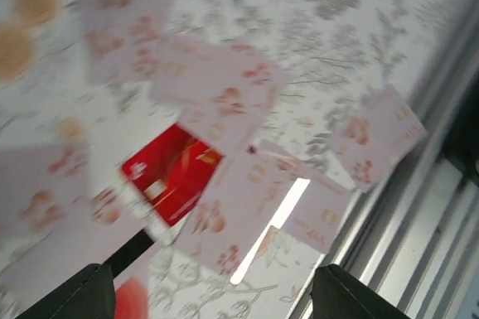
To set a cup at the far right of the pair in the image, next to which object should it go, the red card at (169,170) or the pale pinkish-white credit card at (379,134)? Format: JSON Answer: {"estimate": "the pale pinkish-white credit card"}
If this photo were flipped vertically, top to bottom, would the pale pinkish-white credit card at (379,134) be on the left or right side of the red card at (169,170)? Format: JSON Answer: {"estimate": "right"}
Would someone who claims the pale VIP card at (10,192) lies right of the image centre be mistaken? Format: JSON Answer: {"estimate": "yes"}
Splitting the image down the middle and listing items per half, on which half's list, left or right, does the pale VIP card at (10,192) not appear? Format: JSON Answer: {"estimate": "right"}
